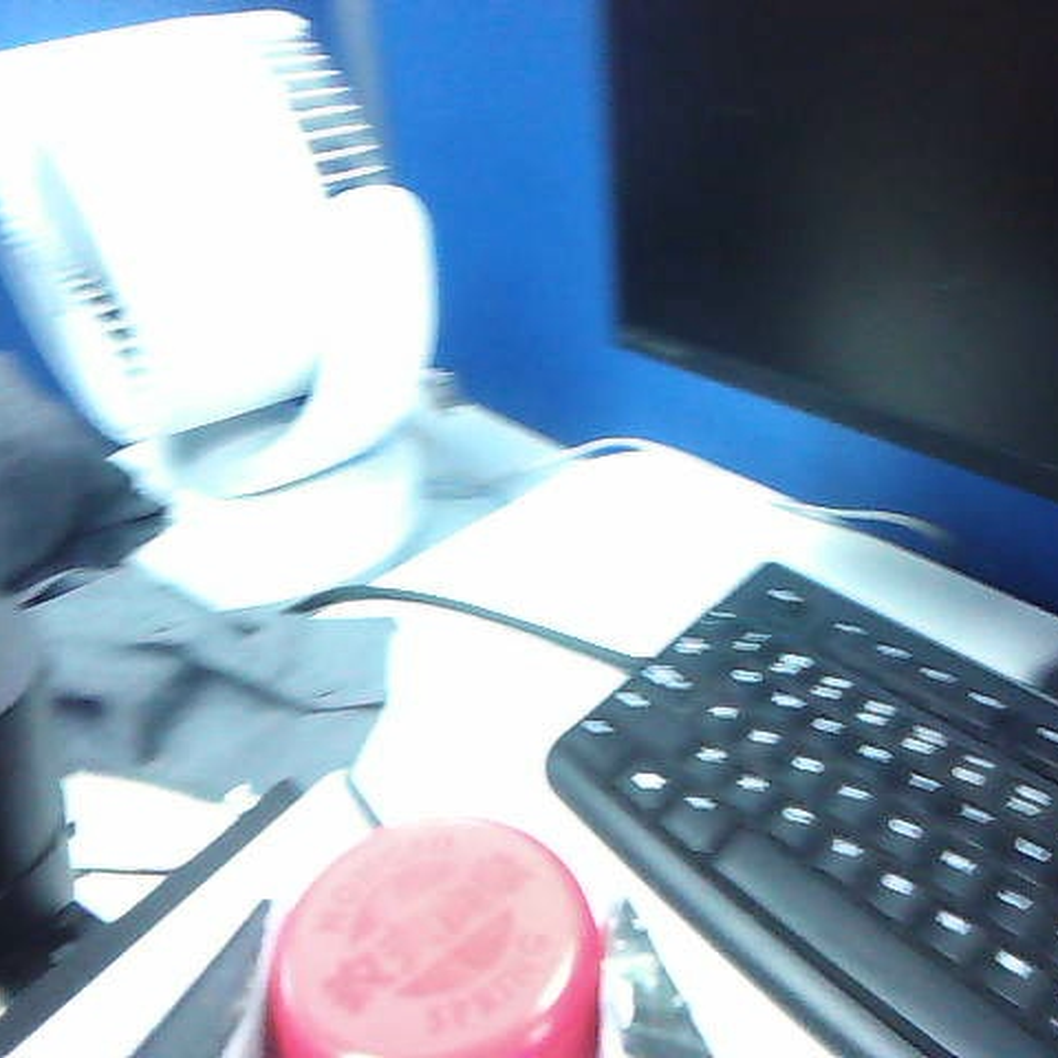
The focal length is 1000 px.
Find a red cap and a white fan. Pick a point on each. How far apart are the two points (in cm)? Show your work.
Red cap: at (444, 942), depth ≈ 9.2 cm
White fan: at (212, 254), depth ≈ 45.6 cm
Gap across the image ≈ 21.3 cm
Depth gap = 45.6 − 9.2 = 36.4 cm
Straight-line distance = √(gap across the image² + depth gap²) = √(21.3² + 36.4²) = 42.2 cm
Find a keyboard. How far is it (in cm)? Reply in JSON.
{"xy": [909, 838], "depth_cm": 33.7}
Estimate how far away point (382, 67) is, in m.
0.708
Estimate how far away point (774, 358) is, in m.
0.366
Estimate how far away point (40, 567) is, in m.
0.496
